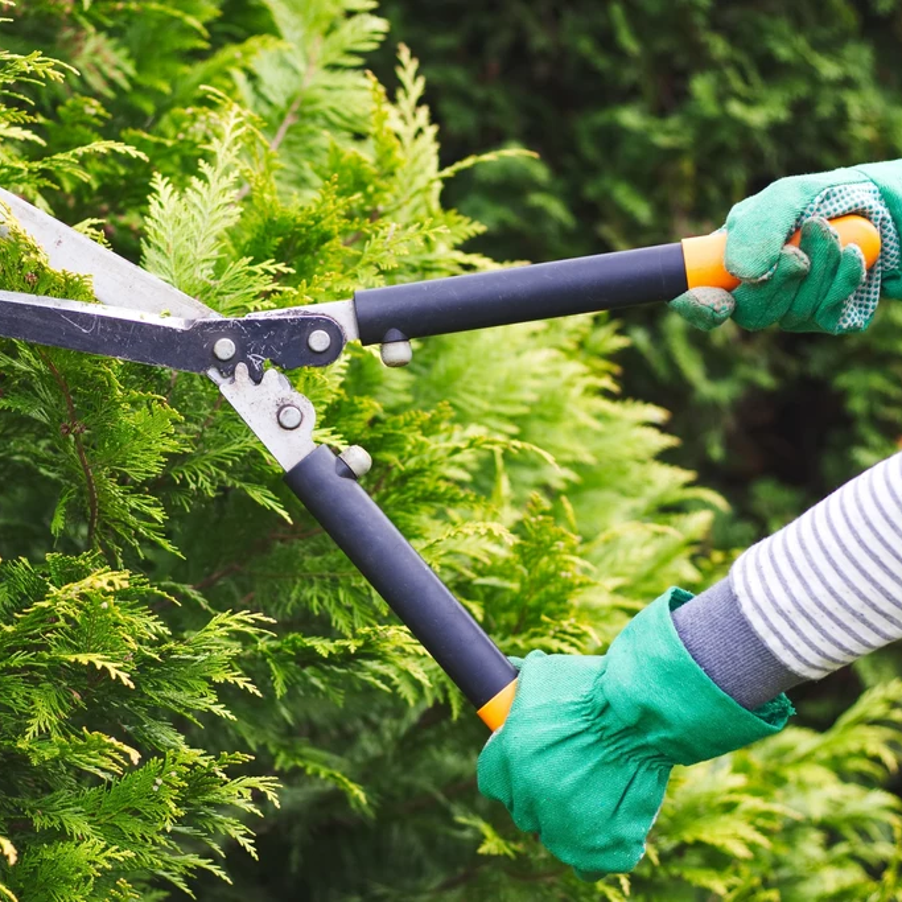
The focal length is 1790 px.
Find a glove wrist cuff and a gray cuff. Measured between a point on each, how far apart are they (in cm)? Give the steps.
Glove wrist cuff: at (678, 692), depth ≈ 92.7 cm
Gray cuff: at (730, 649), depth ≈ 92.4 cm
Offset in the image plane ≈ 3.5 cm
Depth offset = 92.7 − 92.4 = 0.3 cm
Distance = √(offset in the image plane² + depth offset²) = √(3.5² + 0.3²) = 3.5 cm
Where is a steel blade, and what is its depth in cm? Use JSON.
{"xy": [115, 329], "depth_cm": 97.9}
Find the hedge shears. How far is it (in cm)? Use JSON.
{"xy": [312, 340], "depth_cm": 99.6}
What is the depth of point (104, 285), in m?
1.02
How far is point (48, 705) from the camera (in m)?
0.98
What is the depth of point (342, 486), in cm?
98.2
